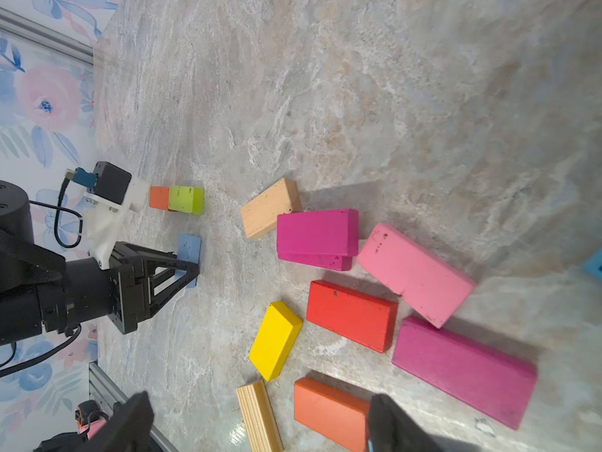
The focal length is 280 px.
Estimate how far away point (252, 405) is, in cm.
26.7
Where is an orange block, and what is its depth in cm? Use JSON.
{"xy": [328, 410], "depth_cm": 20.8}
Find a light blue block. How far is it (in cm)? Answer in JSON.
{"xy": [189, 247], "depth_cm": 35.0}
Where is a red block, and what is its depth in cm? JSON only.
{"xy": [355, 315], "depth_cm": 19.1}
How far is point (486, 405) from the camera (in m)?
0.142
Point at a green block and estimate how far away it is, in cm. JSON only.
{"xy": [186, 198], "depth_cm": 34.2}
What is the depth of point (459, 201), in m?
0.162
